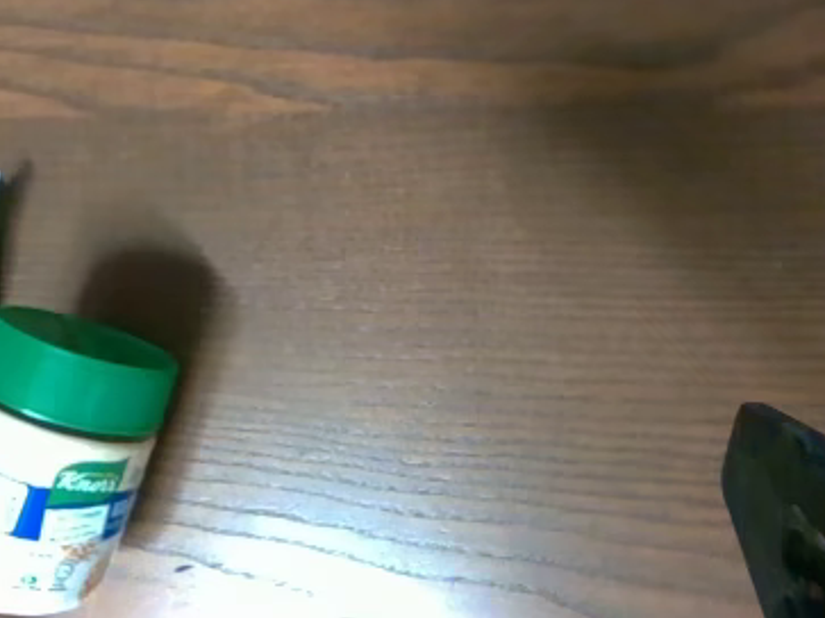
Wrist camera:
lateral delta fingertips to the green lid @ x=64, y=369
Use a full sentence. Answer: The side-to-side move that centers the gripper on the green lid @ x=64, y=369 is 8.4 centimetres left.
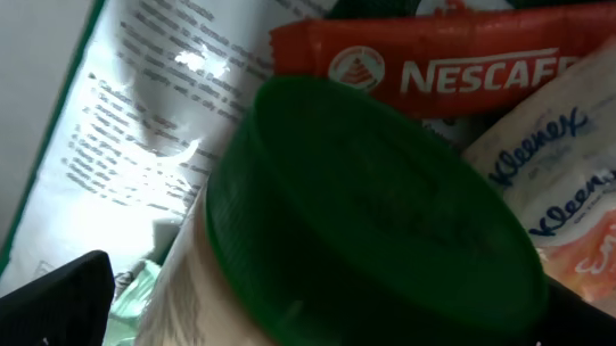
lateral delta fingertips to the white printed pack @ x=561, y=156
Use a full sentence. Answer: The side-to-side move that centers the gripper on the white printed pack @ x=561, y=156 is 6.7 centimetres right.
